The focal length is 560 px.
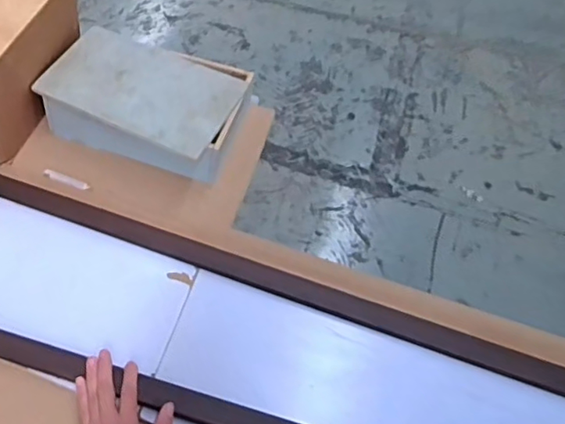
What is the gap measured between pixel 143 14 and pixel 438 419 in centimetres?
217.5

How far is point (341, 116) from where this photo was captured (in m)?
2.316

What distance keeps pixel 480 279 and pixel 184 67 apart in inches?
58.98

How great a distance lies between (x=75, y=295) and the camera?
2.307ft

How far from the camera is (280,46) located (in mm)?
2462

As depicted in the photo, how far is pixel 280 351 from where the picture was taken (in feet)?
2.310

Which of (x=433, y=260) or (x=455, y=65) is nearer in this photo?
(x=433, y=260)

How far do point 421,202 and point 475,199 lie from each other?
204mm

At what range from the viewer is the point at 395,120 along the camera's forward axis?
2.369 m

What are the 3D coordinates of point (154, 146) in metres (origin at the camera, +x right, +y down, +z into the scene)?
(-0.178, -0.091, 0.757)

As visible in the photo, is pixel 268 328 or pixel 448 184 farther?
pixel 448 184

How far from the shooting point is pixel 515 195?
2325 mm

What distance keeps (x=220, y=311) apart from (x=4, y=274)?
0.294m

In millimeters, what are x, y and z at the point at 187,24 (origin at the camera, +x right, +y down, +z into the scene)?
(-418, -827, 2426)

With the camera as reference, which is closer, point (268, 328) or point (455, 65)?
point (268, 328)

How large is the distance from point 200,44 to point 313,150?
27.62 inches

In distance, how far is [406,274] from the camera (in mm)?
1972

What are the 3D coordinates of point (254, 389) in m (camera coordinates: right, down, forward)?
(-0.037, 0.210, 0.678)

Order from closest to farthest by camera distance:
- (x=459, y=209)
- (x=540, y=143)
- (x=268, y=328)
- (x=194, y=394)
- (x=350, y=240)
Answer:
1. (x=194, y=394)
2. (x=268, y=328)
3. (x=350, y=240)
4. (x=459, y=209)
5. (x=540, y=143)

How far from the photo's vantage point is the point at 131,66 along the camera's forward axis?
0.840m

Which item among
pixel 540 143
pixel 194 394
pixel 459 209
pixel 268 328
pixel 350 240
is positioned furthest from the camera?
pixel 540 143

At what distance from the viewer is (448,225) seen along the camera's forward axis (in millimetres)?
2141

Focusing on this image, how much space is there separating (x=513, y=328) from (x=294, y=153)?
1381 millimetres
